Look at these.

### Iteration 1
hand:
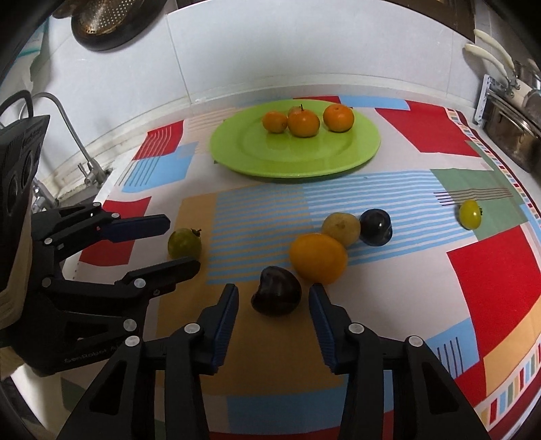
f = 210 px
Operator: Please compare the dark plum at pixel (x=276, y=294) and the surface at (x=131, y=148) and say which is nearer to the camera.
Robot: That would be the dark plum at pixel (x=276, y=294).
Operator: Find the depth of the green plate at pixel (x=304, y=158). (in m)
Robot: 0.215 m, roughly.
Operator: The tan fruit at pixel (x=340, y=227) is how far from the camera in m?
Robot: Around 0.132 m.
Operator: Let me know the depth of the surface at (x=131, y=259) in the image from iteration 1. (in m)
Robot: Close to 0.170 m.

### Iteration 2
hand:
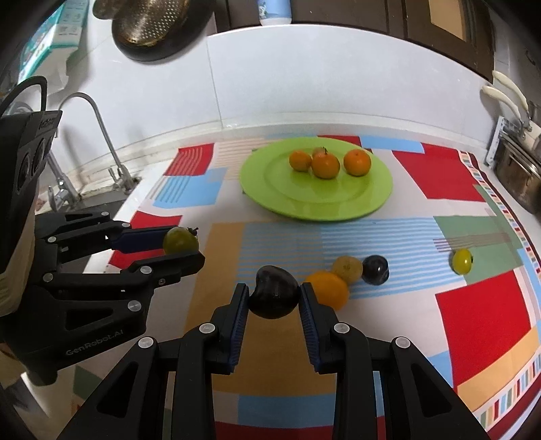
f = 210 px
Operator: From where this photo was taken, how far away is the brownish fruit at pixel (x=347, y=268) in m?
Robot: Roughly 0.162 m from the viewpoint.
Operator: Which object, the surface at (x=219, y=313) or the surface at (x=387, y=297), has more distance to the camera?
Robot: It's the surface at (x=387, y=297).
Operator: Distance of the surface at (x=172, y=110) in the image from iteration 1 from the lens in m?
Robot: The camera is 0.317 m from the surface at (x=172, y=110) in the image from iteration 1.

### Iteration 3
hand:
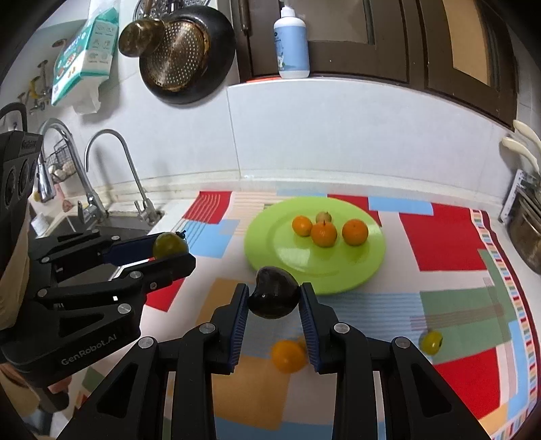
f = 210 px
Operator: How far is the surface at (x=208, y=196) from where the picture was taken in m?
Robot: The depth is 0.454 m.
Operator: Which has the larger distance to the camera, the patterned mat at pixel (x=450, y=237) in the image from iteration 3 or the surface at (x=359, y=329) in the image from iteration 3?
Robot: The patterned mat at pixel (x=450, y=237) in the image from iteration 3.
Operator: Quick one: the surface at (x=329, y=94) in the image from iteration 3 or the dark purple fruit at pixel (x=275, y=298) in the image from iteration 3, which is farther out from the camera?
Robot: It would be the surface at (x=329, y=94) in the image from iteration 3.
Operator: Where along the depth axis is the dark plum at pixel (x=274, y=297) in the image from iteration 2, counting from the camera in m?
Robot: Approximately 0.103 m.
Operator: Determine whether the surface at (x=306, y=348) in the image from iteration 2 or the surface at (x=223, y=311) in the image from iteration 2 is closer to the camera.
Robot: The surface at (x=223, y=311) in the image from iteration 2 is closest.
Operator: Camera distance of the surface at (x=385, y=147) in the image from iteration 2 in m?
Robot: Somewhere near 0.351 m.
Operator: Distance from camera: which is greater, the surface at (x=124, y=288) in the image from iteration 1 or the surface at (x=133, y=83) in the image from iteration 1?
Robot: It's the surface at (x=133, y=83) in the image from iteration 1.
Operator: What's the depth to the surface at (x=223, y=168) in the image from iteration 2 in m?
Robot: It's about 0.344 m away.
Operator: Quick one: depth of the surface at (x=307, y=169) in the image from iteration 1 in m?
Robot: 0.188 m or so.
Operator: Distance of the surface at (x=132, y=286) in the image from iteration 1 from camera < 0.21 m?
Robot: yes
